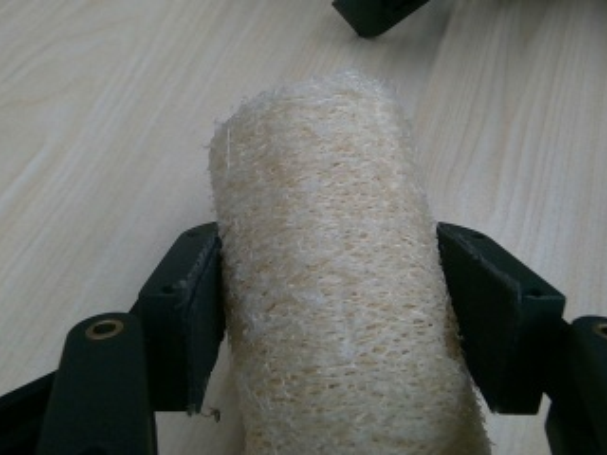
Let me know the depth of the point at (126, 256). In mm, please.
134 millimeters
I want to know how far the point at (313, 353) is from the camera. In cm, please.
6.2 centimeters
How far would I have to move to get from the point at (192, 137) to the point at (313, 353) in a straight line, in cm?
11.7 centimeters
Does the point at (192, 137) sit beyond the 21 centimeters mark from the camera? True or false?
false
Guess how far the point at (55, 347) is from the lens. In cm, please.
12.0 centimeters
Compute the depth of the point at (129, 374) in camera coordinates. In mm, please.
56 millimeters
